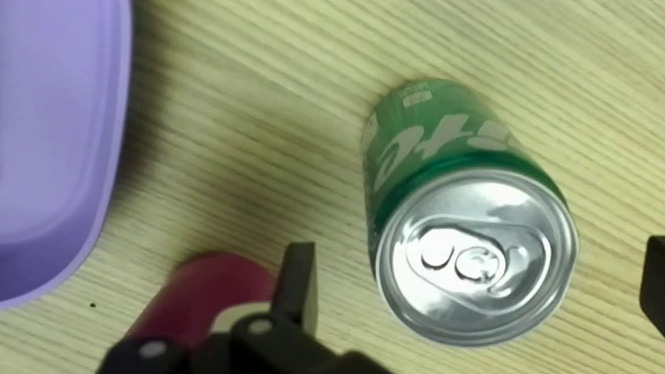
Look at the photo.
Q1. depth from camera for the green can at (443,177)
Give it in inches.
A1. 6.0

Q2. What distance separates the purple tray at (48,68) from the point at (224,185) (inches)?
A2. 3.2

Q3. Distance from the point at (345,182) to the green can at (443,177) (inches)?
A3. 4.4

Q4. what is distance between the point at (333,2) and the point at (272,359)
Give it in inches.
A4. 6.5

Q5. Tell me the distance between the point at (394,140) and the point at (416,56). Give it in inches.
A5. 2.5

Q6. How far does the camera sit from the point at (345,182) (inches)?
A6. 10.3

